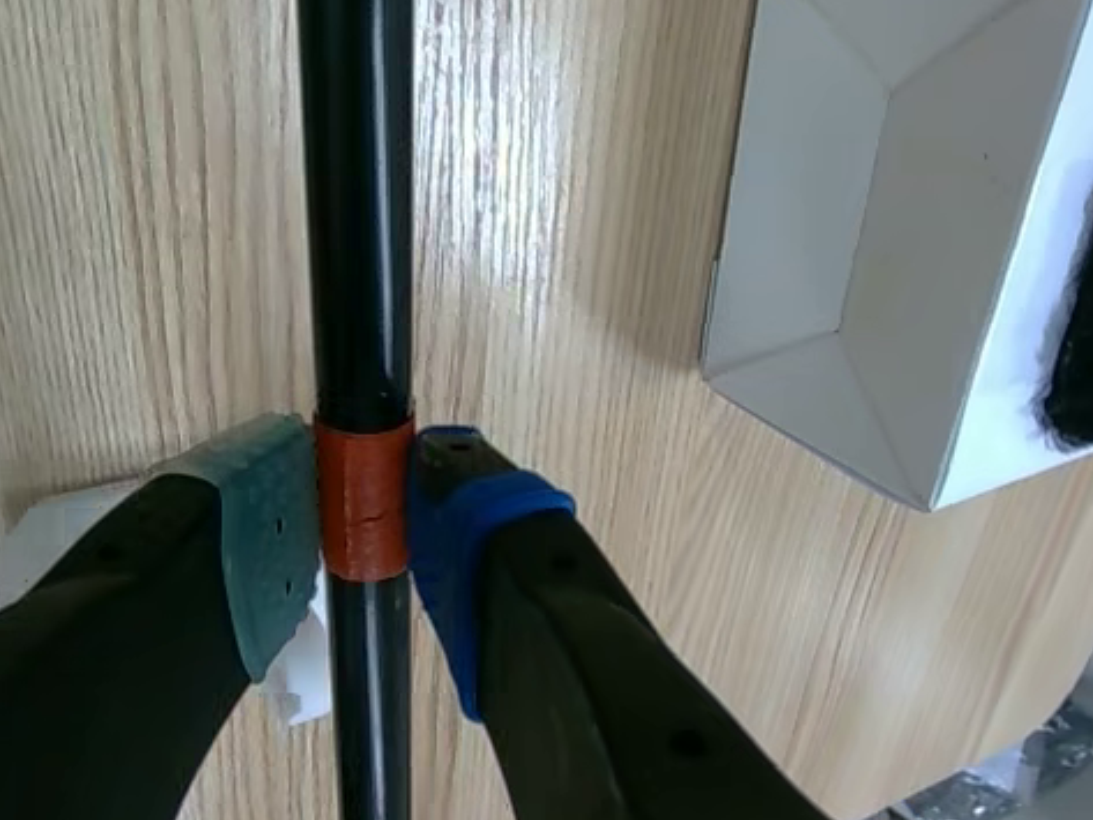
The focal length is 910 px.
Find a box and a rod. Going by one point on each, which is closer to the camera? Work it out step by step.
Box: pixel (920, 204), depth ≈ 18.3 cm
Rod: pixel (359, 227), depth ≈ 9.2 cm
Comparison: 9.2 < 18.3
Closer: rod
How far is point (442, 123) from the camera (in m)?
0.191
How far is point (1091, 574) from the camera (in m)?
0.445
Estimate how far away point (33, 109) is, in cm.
15.8
